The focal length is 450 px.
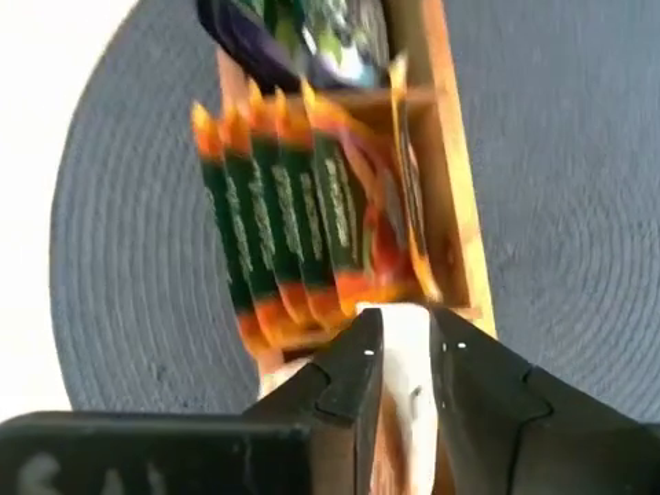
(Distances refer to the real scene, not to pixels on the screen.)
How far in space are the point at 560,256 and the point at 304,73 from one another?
0.141 metres

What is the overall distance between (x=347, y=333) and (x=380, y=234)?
66 millimetres

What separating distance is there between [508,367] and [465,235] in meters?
0.086

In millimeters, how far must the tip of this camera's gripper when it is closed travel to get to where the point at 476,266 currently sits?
56

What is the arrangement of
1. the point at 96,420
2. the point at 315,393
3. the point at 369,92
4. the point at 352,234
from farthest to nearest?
the point at 369,92, the point at 352,234, the point at 315,393, the point at 96,420

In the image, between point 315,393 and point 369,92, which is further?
point 369,92

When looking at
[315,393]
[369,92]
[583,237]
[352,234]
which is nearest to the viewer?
[315,393]

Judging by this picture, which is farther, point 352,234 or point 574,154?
point 574,154

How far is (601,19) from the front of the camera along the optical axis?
0.705 ft

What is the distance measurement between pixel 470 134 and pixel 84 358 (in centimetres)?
18.9

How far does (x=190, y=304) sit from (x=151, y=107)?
84 mm

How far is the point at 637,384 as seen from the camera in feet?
0.651

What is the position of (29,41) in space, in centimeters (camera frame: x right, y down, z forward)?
(-12.5, -8.5, 19.2)

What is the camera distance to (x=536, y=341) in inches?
7.74

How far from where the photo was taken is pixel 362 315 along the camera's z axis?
0.100m

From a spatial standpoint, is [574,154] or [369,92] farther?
[574,154]

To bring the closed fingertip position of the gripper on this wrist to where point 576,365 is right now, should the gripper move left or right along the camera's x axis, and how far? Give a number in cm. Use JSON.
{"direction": "right", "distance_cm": 9.7}

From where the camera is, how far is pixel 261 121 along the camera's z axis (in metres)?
0.127

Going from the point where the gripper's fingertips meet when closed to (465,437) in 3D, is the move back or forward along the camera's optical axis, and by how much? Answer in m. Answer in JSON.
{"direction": "back", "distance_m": 0.037}

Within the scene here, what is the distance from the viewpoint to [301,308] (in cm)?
12.0

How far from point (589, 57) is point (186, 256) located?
8.38 inches

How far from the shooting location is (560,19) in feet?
0.699

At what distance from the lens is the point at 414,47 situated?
171 mm

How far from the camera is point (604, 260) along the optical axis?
0.203 metres

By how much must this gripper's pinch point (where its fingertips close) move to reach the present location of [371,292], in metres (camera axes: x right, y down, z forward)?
(-0.003, -0.006, 0.029)

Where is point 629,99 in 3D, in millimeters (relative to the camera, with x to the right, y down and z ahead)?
(149, -74, 212)

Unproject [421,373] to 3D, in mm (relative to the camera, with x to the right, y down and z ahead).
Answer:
(23, 32, 110)
